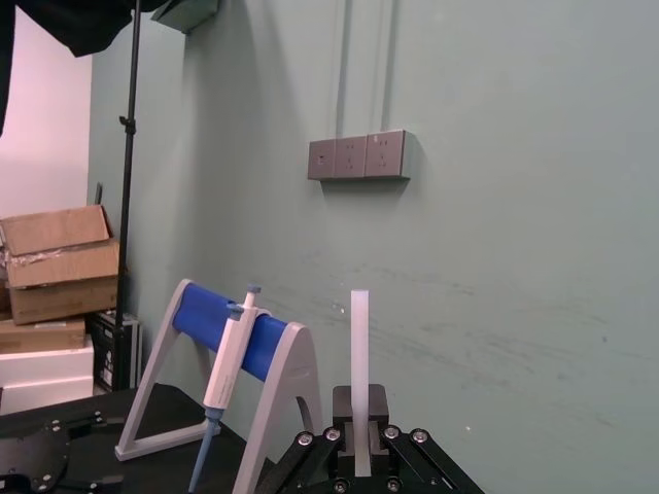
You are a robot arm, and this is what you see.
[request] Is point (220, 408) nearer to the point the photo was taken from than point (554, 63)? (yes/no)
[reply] yes
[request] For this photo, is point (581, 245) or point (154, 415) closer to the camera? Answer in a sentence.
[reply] Between point (581, 245) and point (154, 415), the one more in the foreground is point (581, 245).
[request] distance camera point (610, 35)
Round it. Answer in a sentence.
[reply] Point (610, 35) is at a depth of 56 cm.
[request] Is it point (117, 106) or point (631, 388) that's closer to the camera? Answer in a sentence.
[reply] Between point (117, 106) and point (631, 388), the lens is nearest to point (631, 388).
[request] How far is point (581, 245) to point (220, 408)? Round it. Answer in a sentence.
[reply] The estimated distance from point (220, 408) to point (581, 245) is 53 cm.
